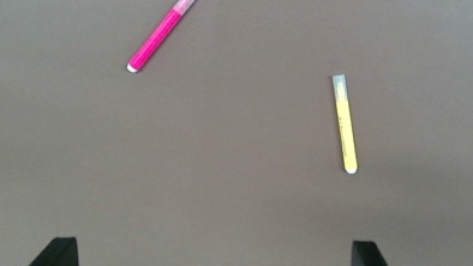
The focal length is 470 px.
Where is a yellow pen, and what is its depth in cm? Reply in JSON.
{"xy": [339, 80], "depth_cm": 60.5}
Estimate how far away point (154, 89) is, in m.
0.611
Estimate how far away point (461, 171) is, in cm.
62.5
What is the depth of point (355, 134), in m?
0.618
